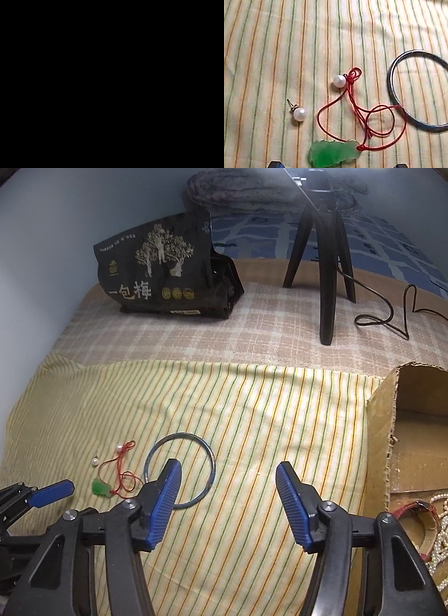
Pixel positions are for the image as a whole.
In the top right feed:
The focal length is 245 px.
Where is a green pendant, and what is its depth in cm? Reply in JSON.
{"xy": [332, 154], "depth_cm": 14.7}
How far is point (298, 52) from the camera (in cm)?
17.2
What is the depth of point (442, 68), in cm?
19.6
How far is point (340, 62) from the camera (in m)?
0.18
